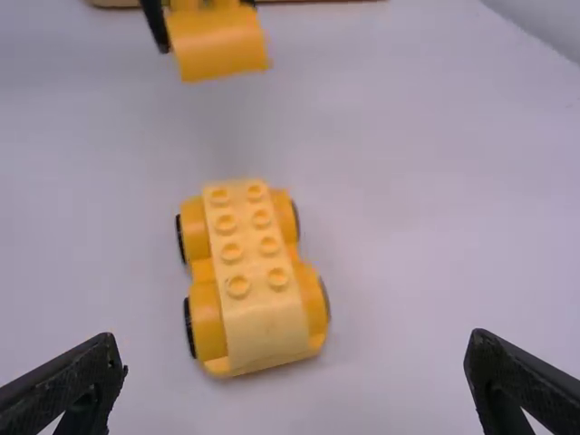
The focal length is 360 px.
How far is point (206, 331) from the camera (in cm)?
14.1
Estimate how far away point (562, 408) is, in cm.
6.2
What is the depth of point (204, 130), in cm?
26.3
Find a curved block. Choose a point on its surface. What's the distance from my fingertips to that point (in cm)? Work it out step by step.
Where the fingertips would meet: at (293, 352), depth: about 9.5 cm
Curved block: at (219, 50), depth: about 12.5 cm
Forward = object depth - fingertip depth = 12.5 - 9.5 = 3.0 cm
Right of the fingertips: about -2.6 cm
Down from the fingertips: about -9.5 cm
Distance = sqrt(forward^2 + right^2 + down^2) = sqrt(3.0^2 + (-2.6)^2 + (-9.5)^2) = 10.3 cm
